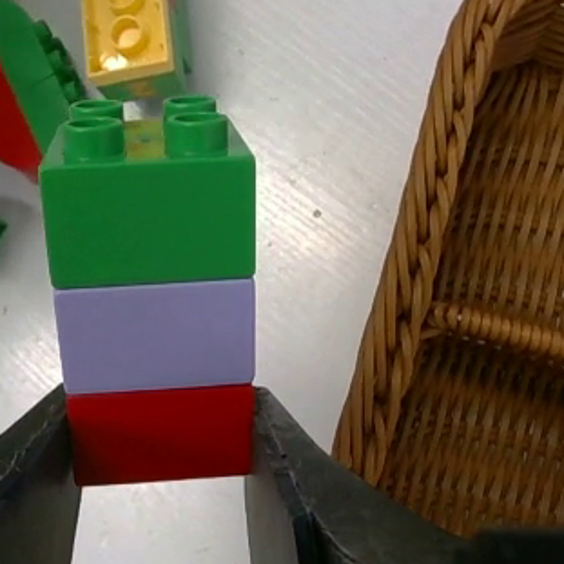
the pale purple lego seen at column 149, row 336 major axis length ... 3.3 centimetres
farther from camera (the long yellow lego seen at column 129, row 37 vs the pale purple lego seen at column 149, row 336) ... The long yellow lego
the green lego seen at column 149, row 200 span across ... 3.2 centimetres
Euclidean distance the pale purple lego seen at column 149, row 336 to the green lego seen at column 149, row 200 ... 2.4 centimetres
